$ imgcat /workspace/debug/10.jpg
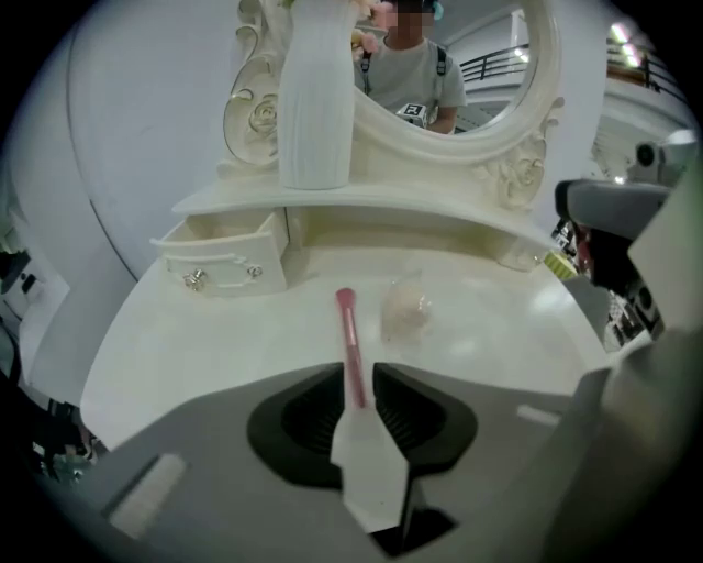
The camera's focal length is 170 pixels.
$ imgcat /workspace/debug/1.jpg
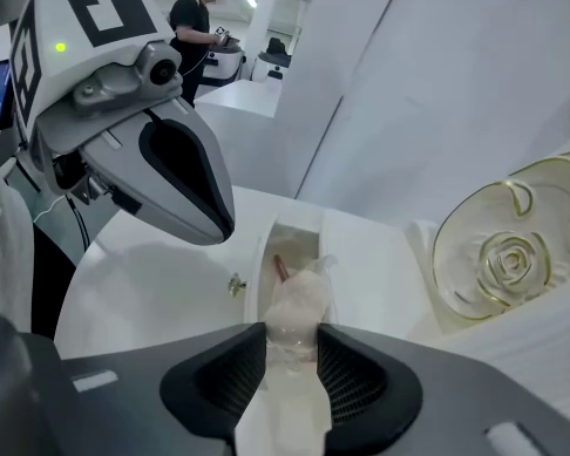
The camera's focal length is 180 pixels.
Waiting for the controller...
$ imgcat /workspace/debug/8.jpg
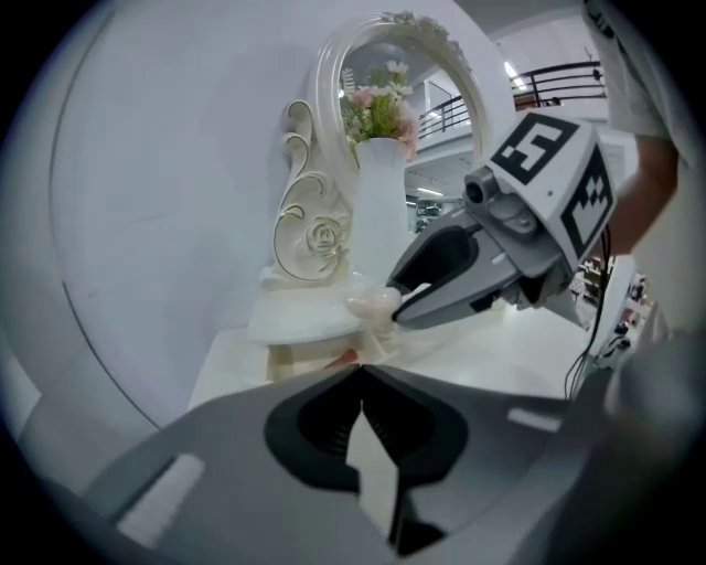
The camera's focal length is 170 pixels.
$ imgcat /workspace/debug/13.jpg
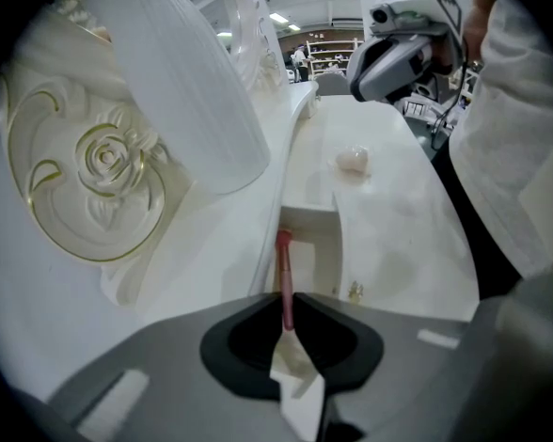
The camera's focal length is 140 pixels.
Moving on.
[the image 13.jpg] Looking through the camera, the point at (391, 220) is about 17.2 cm away.
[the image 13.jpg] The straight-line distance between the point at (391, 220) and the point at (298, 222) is 14.4 cm.
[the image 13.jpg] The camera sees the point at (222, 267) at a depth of 10.7 cm.
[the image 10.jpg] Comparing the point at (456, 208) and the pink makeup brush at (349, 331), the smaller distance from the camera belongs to the pink makeup brush at (349, 331).
